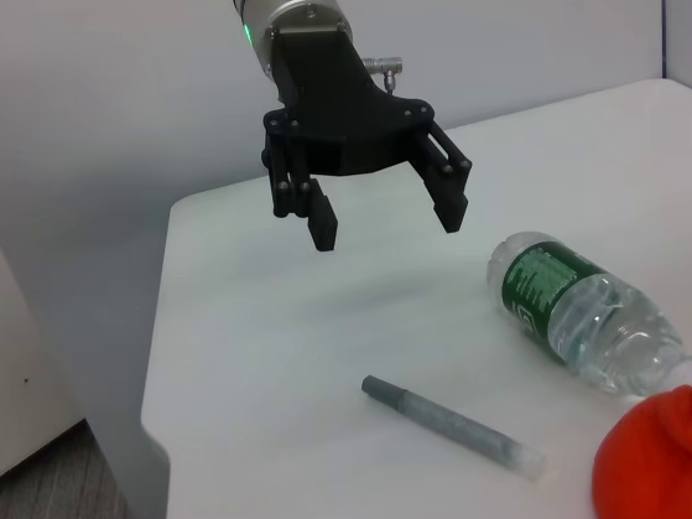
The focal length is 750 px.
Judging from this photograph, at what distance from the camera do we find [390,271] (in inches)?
24.69

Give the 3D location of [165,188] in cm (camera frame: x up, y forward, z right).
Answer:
(8.1, 86.7, -20.8)

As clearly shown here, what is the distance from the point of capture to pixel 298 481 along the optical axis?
1.456 ft

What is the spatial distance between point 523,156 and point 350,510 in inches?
18.45

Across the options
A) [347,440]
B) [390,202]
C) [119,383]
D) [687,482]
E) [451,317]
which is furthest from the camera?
[119,383]

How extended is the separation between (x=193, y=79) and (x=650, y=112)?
0.49 m

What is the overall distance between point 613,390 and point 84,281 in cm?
65.1

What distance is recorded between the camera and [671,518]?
13.05 inches

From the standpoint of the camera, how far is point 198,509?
44.1 cm

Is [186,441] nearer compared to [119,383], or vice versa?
[186,441]

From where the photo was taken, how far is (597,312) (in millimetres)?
445

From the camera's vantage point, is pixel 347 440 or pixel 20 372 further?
pixel 20 372

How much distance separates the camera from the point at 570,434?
1.416 ft

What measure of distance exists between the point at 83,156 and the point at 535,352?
0.56 metres

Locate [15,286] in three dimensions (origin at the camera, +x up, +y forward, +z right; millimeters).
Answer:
(-54, 1511, -656)

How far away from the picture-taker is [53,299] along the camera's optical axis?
90.3 cm

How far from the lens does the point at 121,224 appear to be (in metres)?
0.88

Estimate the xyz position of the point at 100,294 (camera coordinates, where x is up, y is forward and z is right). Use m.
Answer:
(-0.042, 0.912, -0.295)

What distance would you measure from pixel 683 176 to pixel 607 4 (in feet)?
0.88

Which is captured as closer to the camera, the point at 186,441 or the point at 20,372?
the point at 186,441

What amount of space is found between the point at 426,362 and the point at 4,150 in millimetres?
540

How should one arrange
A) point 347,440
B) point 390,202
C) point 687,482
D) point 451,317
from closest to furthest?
point 687,482, point 347,440, point 451,317, point 390,202

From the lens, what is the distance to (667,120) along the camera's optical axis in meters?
0.78
